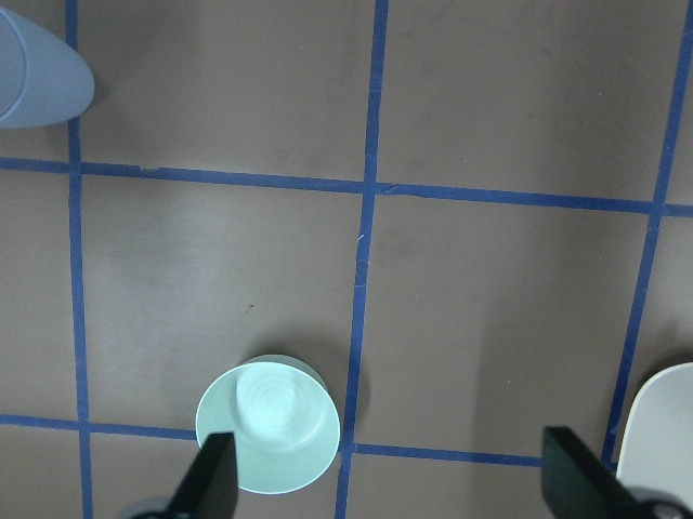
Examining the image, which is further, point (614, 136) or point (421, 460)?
point (421, 460)

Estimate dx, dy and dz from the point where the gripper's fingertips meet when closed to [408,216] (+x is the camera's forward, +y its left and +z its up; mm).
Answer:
(258, -38, 93)

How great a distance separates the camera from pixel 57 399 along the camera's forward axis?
0.46 m

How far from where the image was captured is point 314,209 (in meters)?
0.42

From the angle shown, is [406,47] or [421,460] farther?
[421,460]

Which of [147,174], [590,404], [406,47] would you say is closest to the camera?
[406,47]

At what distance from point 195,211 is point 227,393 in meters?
0.16

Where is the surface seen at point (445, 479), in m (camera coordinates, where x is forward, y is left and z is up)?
(0.468, -0.090, -0.205)

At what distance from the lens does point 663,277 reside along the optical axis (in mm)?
422

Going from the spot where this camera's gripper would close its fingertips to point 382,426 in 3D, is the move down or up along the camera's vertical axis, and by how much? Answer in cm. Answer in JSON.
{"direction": "down", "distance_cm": 9.5}

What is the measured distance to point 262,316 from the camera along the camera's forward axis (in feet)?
1.44

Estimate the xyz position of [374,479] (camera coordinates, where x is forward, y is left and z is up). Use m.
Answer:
(0.470, -0.024, -0.206)

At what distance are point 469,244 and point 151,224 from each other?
26.8cm

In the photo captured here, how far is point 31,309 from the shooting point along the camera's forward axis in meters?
0.44

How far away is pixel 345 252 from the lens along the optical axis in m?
0.43

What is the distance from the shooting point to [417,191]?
16.27 inches

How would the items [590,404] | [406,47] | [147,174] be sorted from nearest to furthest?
[406,47]
[147,174]
[590,404]

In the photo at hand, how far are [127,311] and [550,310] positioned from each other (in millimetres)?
368

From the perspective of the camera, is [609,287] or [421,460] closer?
[609,287]

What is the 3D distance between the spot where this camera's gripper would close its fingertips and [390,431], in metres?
0.32

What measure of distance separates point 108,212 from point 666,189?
0.46m

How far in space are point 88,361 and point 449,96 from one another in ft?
1.27

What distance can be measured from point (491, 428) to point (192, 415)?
0.27m

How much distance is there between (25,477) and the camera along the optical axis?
1.575 feet

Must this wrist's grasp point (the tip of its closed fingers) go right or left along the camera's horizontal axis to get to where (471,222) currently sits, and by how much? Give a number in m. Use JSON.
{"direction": "right", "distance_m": 0.090}

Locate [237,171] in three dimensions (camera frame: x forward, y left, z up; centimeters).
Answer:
(41.4, 9.1, 7.3)

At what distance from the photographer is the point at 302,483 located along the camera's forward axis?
42.6 cm
